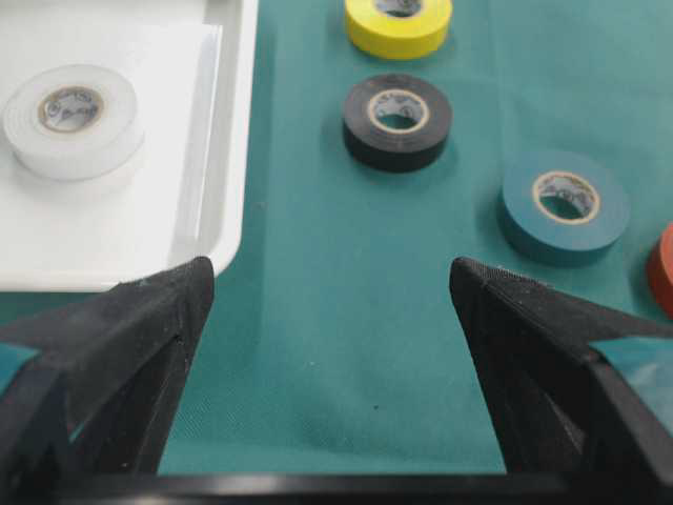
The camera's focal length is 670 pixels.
As far as I can tell, the point at (157, 267) is 35.9 cm from the camera.
As far as I can tell, the point at (26, 478) is 8.4 cm from the camera.
As far as I can tell, the point at (110, 340) is 10.2 cm from the camera.
